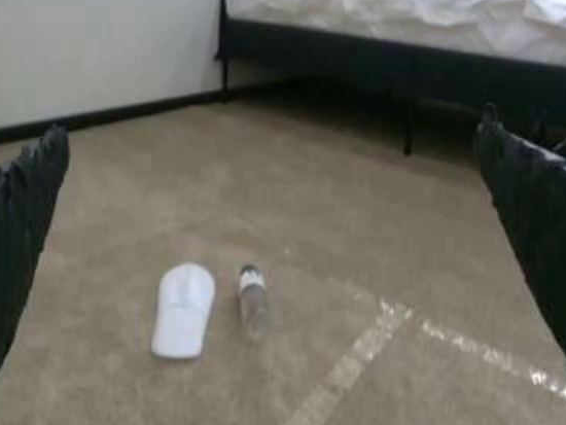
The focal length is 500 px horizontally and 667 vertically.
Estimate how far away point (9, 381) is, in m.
0.77
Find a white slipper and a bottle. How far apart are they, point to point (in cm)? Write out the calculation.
White slipper: pixel (187, 288), depth ~ 100.6 cm
Bottle: pixel (252, 293), depth ~ 94.2 cm
Gap in the image plane ~ 12.8 cm
Depth gap = 100.6 - 94.2 = 6.4 cm
Total distance = sqrt(gap in the image plane**2 + depth gap**2) = sqrt(12.8**2 + 6.4**2) = 14.3 cm
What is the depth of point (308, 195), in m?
1.56
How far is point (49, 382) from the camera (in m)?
0.77
